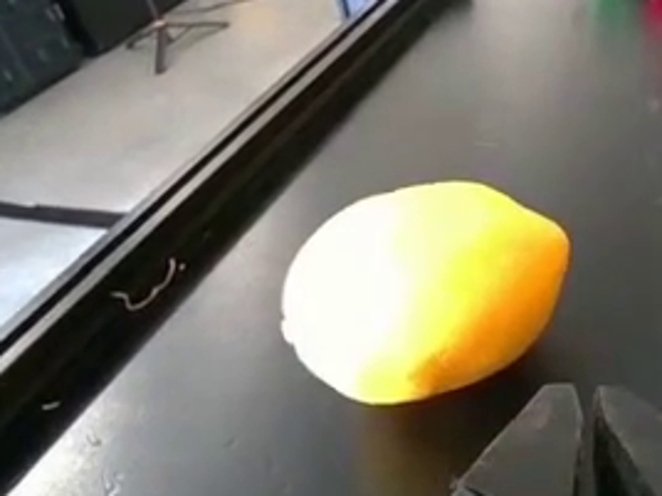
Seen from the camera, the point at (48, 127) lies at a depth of 289 centimeters.
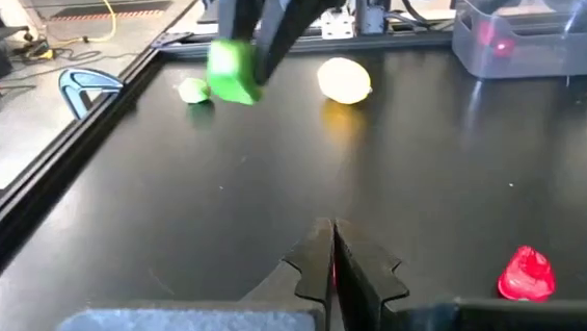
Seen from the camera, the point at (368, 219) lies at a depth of 28 centimeters.
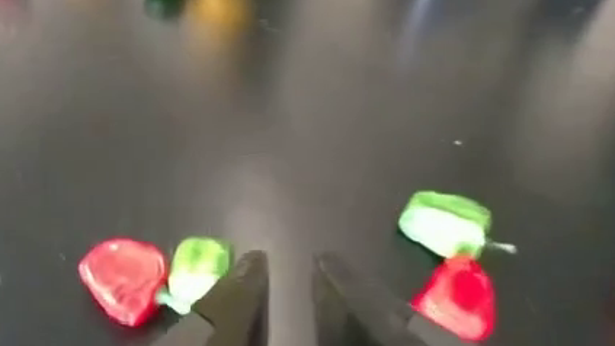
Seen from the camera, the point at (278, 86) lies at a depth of 28 centimeters.
